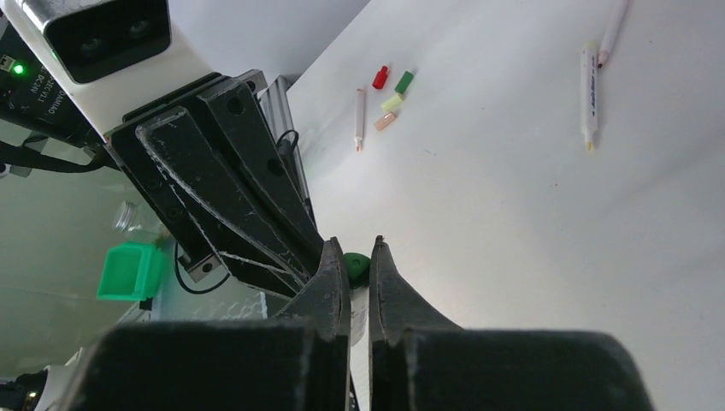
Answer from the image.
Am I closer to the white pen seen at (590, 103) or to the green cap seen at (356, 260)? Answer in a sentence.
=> The green cap — that one's closer.
